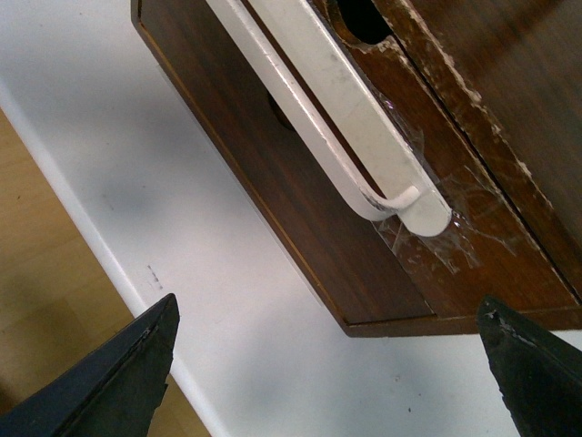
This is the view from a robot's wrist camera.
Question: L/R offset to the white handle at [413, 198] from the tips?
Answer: right: 51 mm

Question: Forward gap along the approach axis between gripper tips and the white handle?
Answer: about 83 mm

